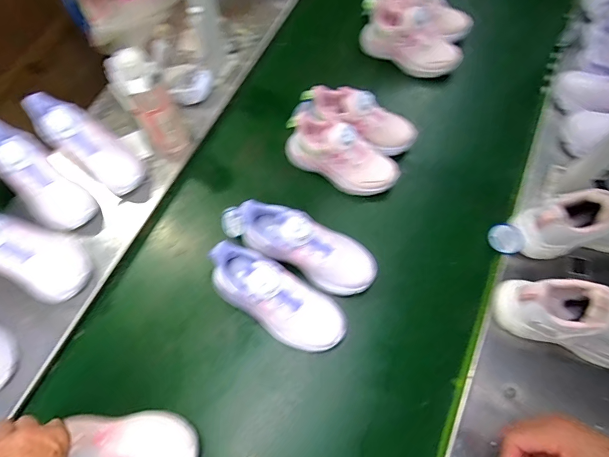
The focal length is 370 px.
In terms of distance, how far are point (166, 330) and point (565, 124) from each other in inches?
29.52

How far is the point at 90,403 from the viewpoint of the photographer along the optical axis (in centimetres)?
53.5

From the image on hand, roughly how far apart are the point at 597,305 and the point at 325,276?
33.7cm

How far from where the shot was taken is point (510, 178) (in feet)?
2.209

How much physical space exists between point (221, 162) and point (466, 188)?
45.0 cm

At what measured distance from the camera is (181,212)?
651 millimetres

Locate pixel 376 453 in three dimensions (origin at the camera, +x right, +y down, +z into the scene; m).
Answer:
(0.100, 0.316, 0.527)

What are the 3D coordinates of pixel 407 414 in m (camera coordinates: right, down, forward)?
(0.148, 0.268, 0.542)

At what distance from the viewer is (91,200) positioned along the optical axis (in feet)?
2.003

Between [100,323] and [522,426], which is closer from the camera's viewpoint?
[522,426]

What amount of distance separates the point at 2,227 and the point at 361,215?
556 mm

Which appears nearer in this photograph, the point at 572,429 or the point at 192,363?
the point at 572,429

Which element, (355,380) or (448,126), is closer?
(355,380)

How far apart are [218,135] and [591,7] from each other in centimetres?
70.4

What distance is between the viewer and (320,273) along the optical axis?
579 millimetres

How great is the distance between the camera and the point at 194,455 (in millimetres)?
492

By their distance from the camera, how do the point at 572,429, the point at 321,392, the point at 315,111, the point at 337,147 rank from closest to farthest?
1. the point at 572,429
2. the point at 321,392
3. the point at 337,147
4. the point at 315,111

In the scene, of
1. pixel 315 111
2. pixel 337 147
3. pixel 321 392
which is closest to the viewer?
pixel 321 392

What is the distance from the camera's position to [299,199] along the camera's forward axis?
2.222ft

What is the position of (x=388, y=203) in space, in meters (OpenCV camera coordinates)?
(0.145, -0.043, 0.656)

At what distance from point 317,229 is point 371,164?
0.518 feet

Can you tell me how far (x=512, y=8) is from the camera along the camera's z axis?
861mm

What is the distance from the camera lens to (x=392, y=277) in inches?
24.34
